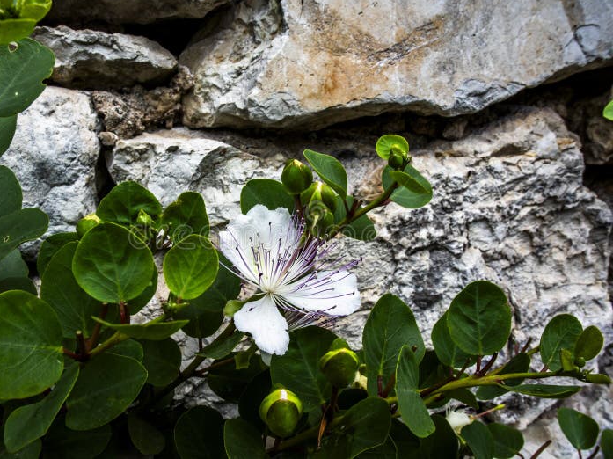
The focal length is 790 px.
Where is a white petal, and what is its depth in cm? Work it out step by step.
Pixel: (324, 293)
Edges: (279, 293), (358, 293)
Size in pixels = 358 - 279 = 79 px
Physical size ≈ 3.7 cm
Distance from the camera = focal length * physical size / size in pixels = 790 * 3.7 / 79 = 37.0 cm
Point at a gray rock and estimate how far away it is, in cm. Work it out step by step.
Pixel: (105, 57)
Edges: (32, 36), (175, 66)
Size in pixels = sqrt((175 - 32)^2 + (66 - 36)^2) = 146 px
Physical size ≈ 8.6 cm
Distance from the camera = focal length * physical size / size in pixels = 790 * 8.6 / 146 = 46.5 cm
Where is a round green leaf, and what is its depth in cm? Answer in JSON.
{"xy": [9, 345], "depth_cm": 29.2}
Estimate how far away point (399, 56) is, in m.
0.480
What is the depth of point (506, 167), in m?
0.501
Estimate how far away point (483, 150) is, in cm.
50.6
